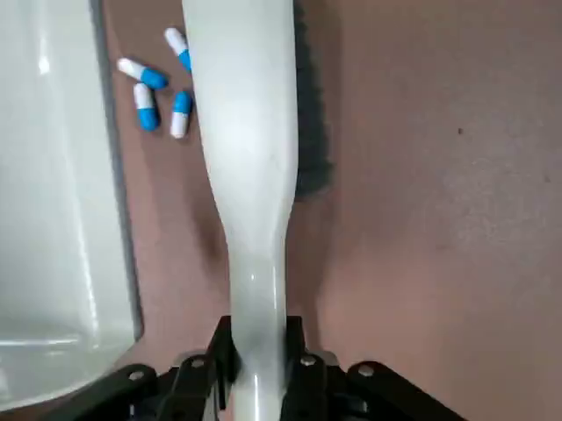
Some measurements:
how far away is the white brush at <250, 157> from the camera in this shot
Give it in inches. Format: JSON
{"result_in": 4.8}
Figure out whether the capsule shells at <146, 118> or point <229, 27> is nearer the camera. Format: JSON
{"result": "point <229, 27>"}
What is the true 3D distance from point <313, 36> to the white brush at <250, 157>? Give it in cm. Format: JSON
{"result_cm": 8.3}
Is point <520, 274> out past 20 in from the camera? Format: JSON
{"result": false}
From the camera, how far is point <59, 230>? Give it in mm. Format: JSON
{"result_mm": 167}
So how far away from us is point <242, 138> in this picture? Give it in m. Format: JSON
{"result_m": 0.121}
